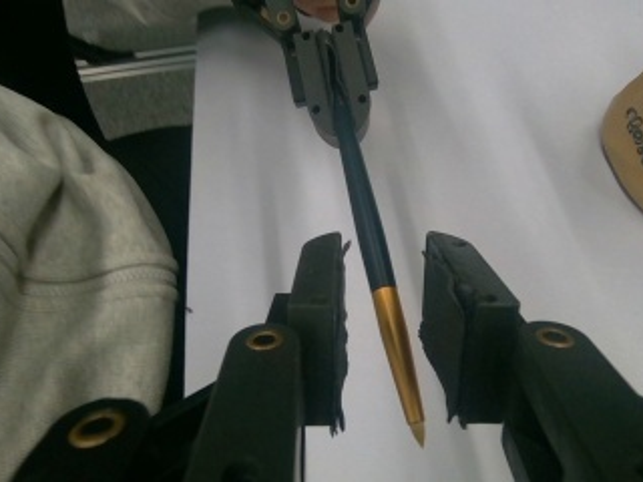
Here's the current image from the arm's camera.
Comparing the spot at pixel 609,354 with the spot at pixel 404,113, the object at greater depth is the spot at pixel 404,113.
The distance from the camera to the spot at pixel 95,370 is 232mm.
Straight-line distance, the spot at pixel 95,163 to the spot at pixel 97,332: 120mm.
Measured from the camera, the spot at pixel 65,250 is 263mm away.
